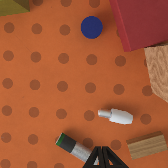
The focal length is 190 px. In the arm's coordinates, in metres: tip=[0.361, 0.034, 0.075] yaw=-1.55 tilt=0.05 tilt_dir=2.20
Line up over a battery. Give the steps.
Battery: pixel (74, 148)
Where the gripper would land: (97, 107)
Gap right in the picture ≈ -0.026 m
Gap up in the picture ≈ -0.040 m
Picture right, in the arm's axes = (cos(yaw), sin(yaw)) = (cos(-1.55), sin(-1.55)) = (0.021, -1.000)
Picture up, in the arm's axes = (-sin(yaw), cos(yaw)) = (1.000, 0.021)
Move = gap right × picture right + gap up × picture up = -0.026 × (0.021, -1.000) + (-0.040) × (1.000, 0.021) = (-0.041, 0.025) m
Goal = tip + move = (0.361, 0.034) + (-0.041, 0.025) = (0.320, 0.059) m
Length of the move = √((-0.041)² + 0.025²) = 0.048 m
Lined up already (within 0.02 m)? 0.048 ≥ 0.02, so no
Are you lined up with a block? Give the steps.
Block: pixel (147, 145)
Where the gripper would land: (97, 107)
Gap right in the picture ≈ 0.053 m
Gap up in the picture ≈ -0.037 m
Picture right, in the arm's axes = (cos(yaw), sin(yaw)) = (cos(-1.55), sin(-1.55)) = (0.021, -1.000)
Picture up, in the arm's axes = (-sin(yaw), cos(yaw)) = (1.000, 0.021)
Move = gap right × picture right + gap up × picture up = 0.053 × (0.021, -1.000) + (-0.037) × (1.000, 0.021) = (-0.036, -0.054) m
Goal = tip + move = (0.361, 0.034) + (-0.036, -0.054) = (0.325, -0.020) m
Length of the move = √((-0.036)² + (-0.054)²) = 0.065 m
Lined up (within 0.02 m)? 0.065 ≥ 0.02, so no
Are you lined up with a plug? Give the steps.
Plug: pixel (116, 115)
Where the gripper would land: (97, 107)
Gap right in the picture ≈ 0.019 m
Gap up in the picture ≈ -0.004 m
Picture right, in the arm's axes = (cos(yaw), sin(yaw)) = (cos(-1.55), sin(-1.55)) = (0.021, -1.000)
Picture up, in the arm's axes = (-sin(yaw), cos(yaw)) = (1.000, 0.021)
Move = gap right × picture right + gap up × picture up = 0.019 × (0.021, -1.000) + (-0.004) × (1.000, 0.021) = (-0.004, -0.019) m
Goal = tip + move = (0.361, 0.034) + (-0.004, -0.019) = (0.357, 0.015) m
Length of the move = √((-0.004)² + (-0.019)²) = 0.019 m
Lined up (within 0.02 m)? 0.019 < 0.02, so yes
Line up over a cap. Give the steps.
Cap: pixel (91, 27)
Where the gripper would land: (97, 107)
Gap right in the picture ≈ -0.007 m
Gap up in the picture ≈ 0.090 m
Picture right, in the arm's axes = (cos(yaw), sin(yaw)) = (cos(-1.55), sin(-1.55)) = (0.021, -1.000)
Picture up, in the arm's axes = (-sin(yaw), cos(yaw)) = (1.000, 0.021)
Move = gap right × picture right + gap up × picture up = -0.007 × (0.021, -1.000) + 0.090 × (1.000, 0.021) = (0.090, 0.009) m
Goal = tip + move = (0.361, 0.034) + (0.090, 0.009) = (0.451, 0.043) m
Length of the move = √(0.090² + 0.009²) = 0.090 m
Lined up already (within 0.02 m)? 0.090 ≥ 0.02, so no
